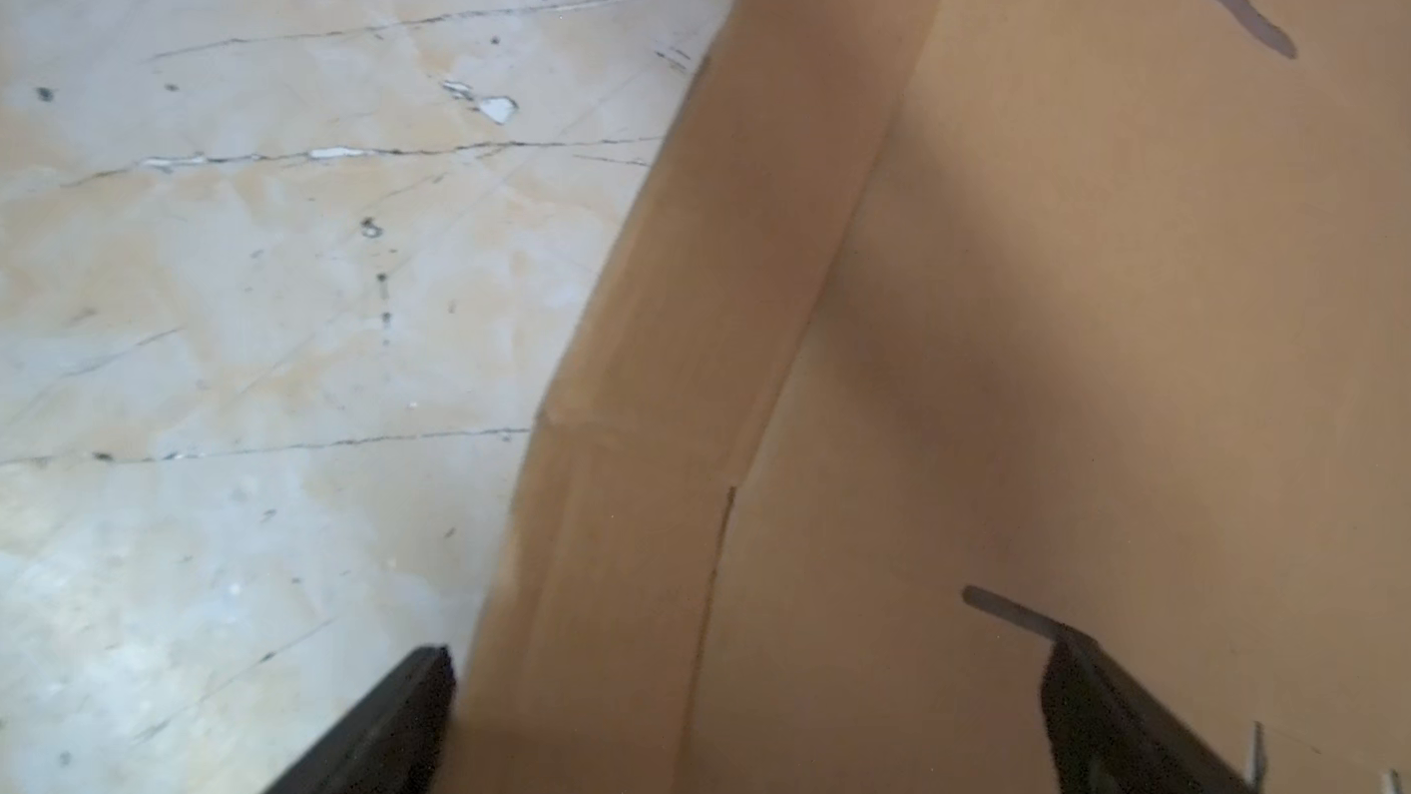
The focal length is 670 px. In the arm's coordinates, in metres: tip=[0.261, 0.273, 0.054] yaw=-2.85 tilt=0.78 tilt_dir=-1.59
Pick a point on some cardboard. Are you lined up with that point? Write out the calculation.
Cardboard: at (1053, 315)
Going straight down, the gripper lands at: (690, 650)
Error right in the image ≈ 0.084 m
Error up in the image ≈ 0.063 m
Image right, in the arm's axes = (cos(yaw), sin(yaw)) = (cos(-2.85), sin(-2.85)) = (-0.958, -0.287)
Image up, in the arm's axes = (-sin(yaw), cos(yaw)) = (0.287, -0.958)
Move = error right * image right + error up * image up = 0.084 * (-0.958, -0.287) + 0.063 * (0.287, -0.958) = (-0.062, -0.084) m
New position = tip + move = (0.261, 0.273) + (-0.062, -0.084) = (0.199, 0.189) m
Distance to move = sqrt((-0.062)^2 + (-0.084)^2) = 0.104 m
Lined up (within 0.02 m)? 0.104 >= 0.02, so no
